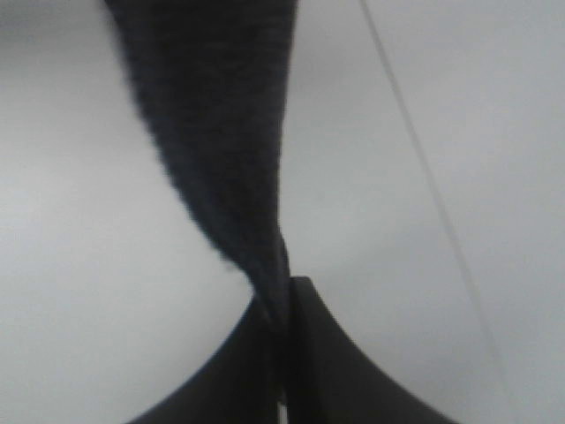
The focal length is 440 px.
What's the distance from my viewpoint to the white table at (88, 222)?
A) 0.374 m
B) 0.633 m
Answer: A) 0.374 m
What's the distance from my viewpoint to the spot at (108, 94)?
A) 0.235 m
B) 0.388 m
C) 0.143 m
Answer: B) 0.388 m
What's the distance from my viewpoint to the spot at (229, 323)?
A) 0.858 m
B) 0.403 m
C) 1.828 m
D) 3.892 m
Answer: B) 0.403 m
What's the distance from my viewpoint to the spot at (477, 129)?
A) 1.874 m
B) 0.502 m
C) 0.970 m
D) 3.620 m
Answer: B) 0.502 m
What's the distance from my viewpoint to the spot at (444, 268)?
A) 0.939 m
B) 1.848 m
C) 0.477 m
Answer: C) 0.477 m
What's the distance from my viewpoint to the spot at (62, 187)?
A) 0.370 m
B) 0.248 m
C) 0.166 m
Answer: A) 0.370 m
